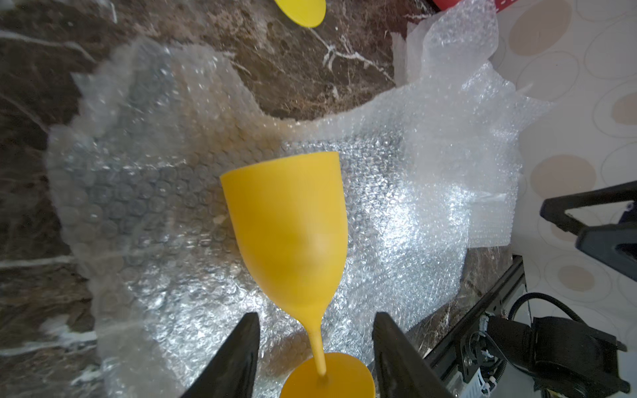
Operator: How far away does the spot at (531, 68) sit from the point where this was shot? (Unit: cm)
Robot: about 53.9 centimetres
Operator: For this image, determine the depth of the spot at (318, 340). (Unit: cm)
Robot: about 15.6 centimetres
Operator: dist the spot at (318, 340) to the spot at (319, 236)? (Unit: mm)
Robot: about 78 millimetres
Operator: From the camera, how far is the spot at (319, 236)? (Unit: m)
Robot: about 0.128 metres
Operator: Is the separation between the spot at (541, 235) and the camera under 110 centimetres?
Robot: yes
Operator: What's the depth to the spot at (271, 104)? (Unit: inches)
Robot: about 8.2 inches
